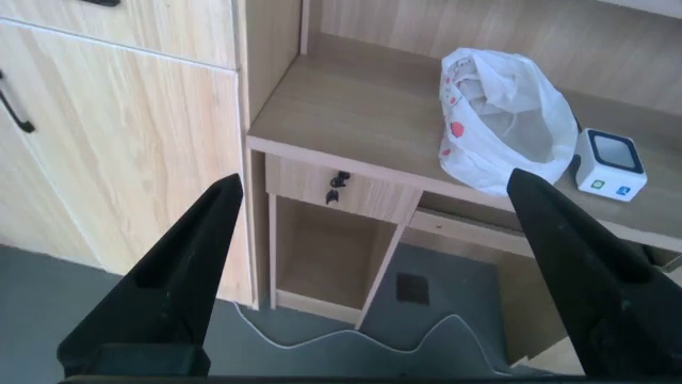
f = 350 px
Input: When you look at this photo, can you tell me which of the two, the surface at (159, 146) or the surface at (659, 34), is positioned farther away from the camera that took it?
Output: I think the surface at (659, 34).
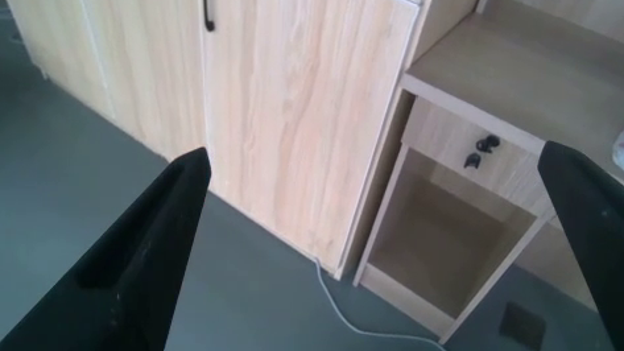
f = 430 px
Input: When you look at this photo, can you tell me which of the two, the cabinet fronts seen at (305, 90) or the surface at (312, 255), is positioned farther away from the camera that took it?
Output: I think the surface at (312, 255).
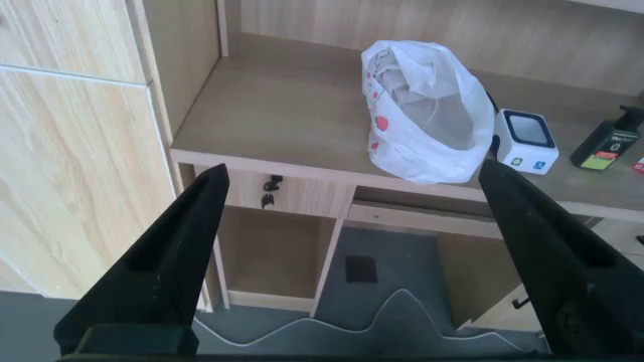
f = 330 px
Input: When you look at this photo, can you tell me which of the two, the shopping bag seen at (428, 111) or the surface at (20, 291), is positioned farther away from the camera that took it?
Output: I think the surface at (20, 291).
